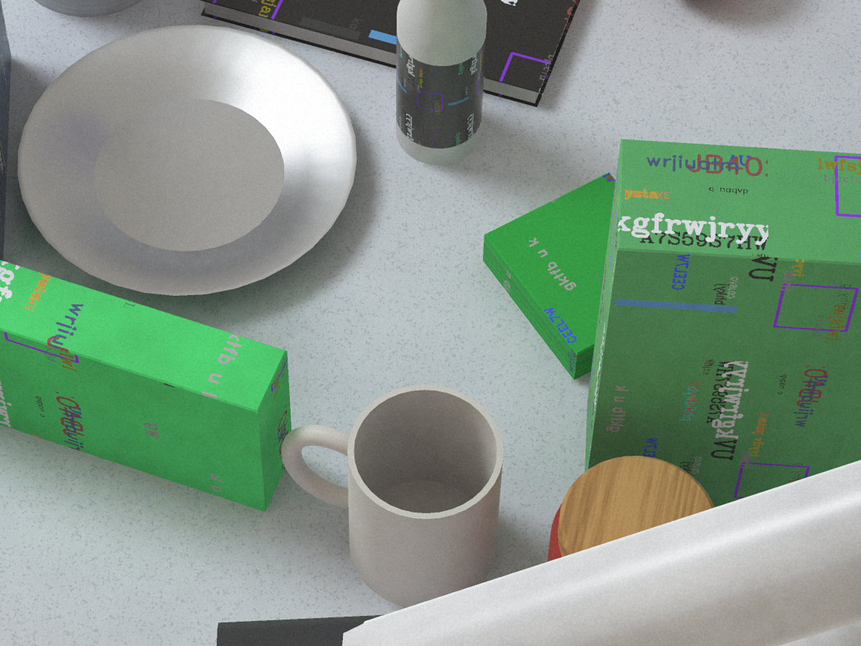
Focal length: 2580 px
If you measured straight from the mug at <413, 473> to the plate at <186, 160> with a ruler, what would you get, in meters?
0.23
If you measured straight from the spot at pixel <103, 138> to the spot at pixel <788, 164> with a ruler, what would you get, in meters?
0.43
If you measured straight from the spot at pixel <684, 484> to the spot at pixel <707, 345> with a ruler, what would you get, in meters?
0.07
If you measured straight from the spot at pixel <466, 639> to the spot at pixel <221, 582> with a ruler, what would you get, in meters?
0.55
What's the difference between how far the plate at <186, 160> is and how far the spot at pixel <466, 639> is from the camera, in meters?
0.67
